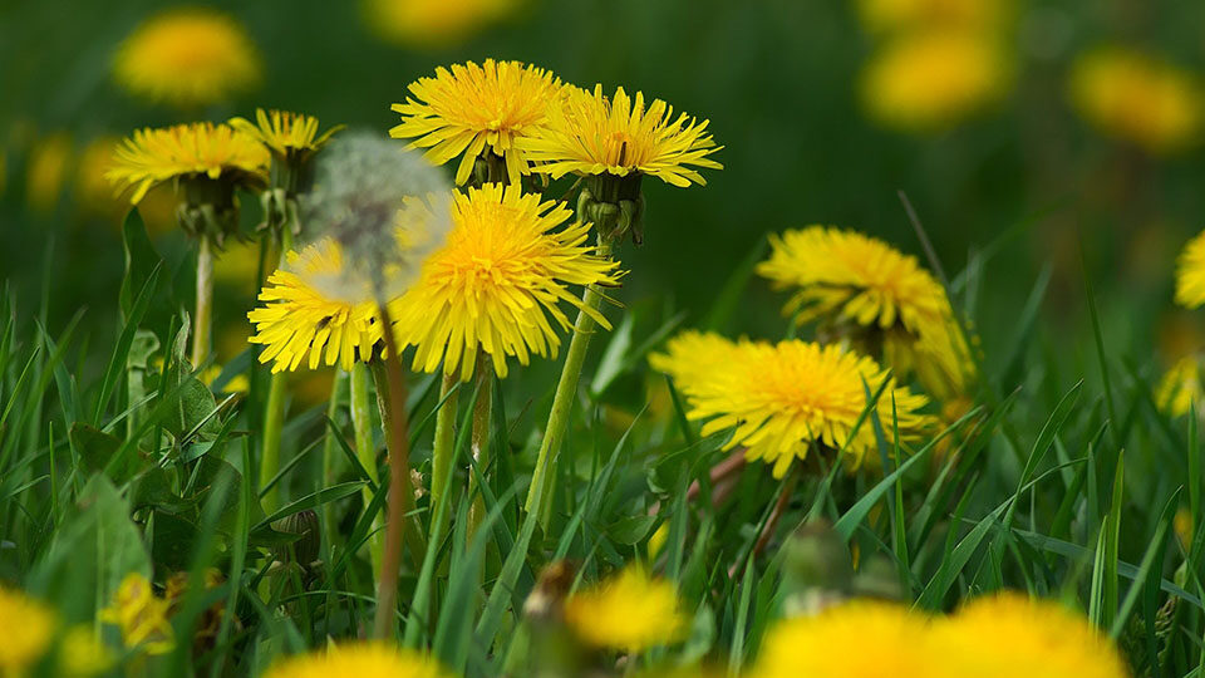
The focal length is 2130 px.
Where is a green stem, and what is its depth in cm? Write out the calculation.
Pixel: (564, 404)
Edges: (541, 525), (604, 239)
Size in pixels = sqrt((604 - 541)^2 + (525 - 239)^2) = 293 px
True size ≈ 5.5 cm
Distance from the camera = focal length * true size / size in pixels = 2130 * 5.5 / 293 = 40.0 cm
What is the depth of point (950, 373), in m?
0.505
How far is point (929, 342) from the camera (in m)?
0.495
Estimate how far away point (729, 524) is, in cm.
46.0
